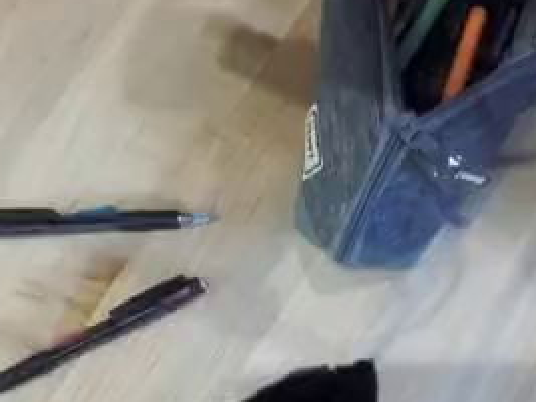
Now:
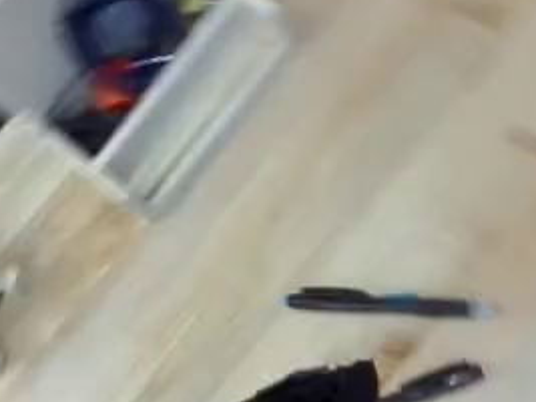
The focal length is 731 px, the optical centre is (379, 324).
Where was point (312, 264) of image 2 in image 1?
out of view
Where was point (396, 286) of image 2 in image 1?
[91, 199]
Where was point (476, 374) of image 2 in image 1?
[195, 289]
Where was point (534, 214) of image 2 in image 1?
[240, 108]
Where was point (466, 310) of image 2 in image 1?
[177, 221]
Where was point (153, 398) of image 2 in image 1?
out of view
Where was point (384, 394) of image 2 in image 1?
[93, 323]
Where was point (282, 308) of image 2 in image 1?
out of view
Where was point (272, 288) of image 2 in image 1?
out of view
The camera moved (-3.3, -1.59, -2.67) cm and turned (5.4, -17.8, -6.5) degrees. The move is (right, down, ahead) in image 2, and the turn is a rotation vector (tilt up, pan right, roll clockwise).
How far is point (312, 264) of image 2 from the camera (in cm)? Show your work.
Same point in image 1: out of view, so can't triangulate
Depth by eye ≈ 51.8 cm
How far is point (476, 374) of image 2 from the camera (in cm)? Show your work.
Same point in image 1: (195, 289)
Lens distortion: small
Without the rotation = (195, 289) rotated by (-5.4, 17.8, 6.5) degrees = (427, 351)
Parallax in x = 427 − 476 = -49 px
Pixels from centre = 427 − 379 = 48 px
Depth = (focal length × move right − pixels from centre × move ahead) ÷ parallax = (731 × (-3.3) − 48 × (-2.67)) ÷ (-49) = (-2412.3 − (-128.16)) ÷ (-49) = -2284.14 ÷ (-49) = 46.6 cm
